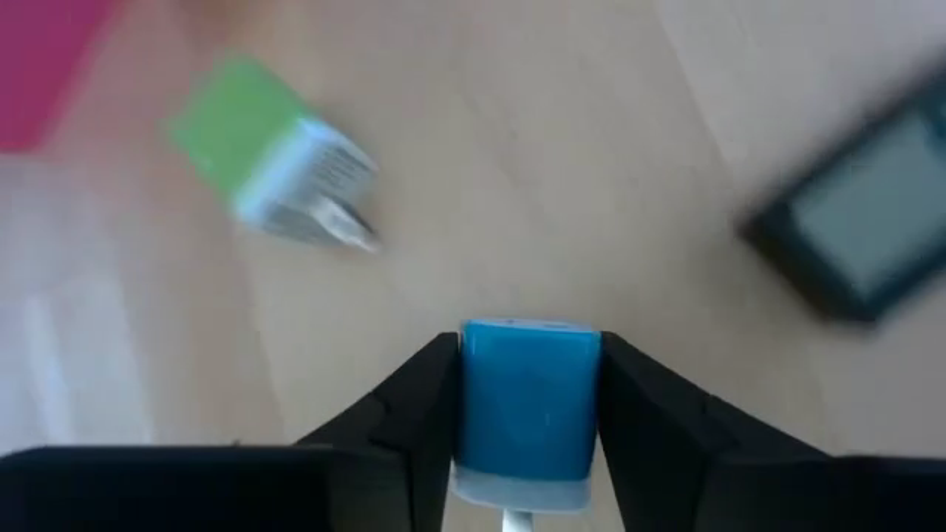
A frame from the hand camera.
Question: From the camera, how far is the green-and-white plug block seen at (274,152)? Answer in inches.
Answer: about 4.5 inches

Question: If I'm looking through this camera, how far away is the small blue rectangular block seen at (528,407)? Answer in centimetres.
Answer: about 8.9 centimetres

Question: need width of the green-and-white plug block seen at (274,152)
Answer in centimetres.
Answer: about 3.1 centimetres

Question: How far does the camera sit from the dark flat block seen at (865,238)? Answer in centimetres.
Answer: about 10.1 centimetres

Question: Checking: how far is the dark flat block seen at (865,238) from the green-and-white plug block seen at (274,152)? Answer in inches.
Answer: about 5.2 inches

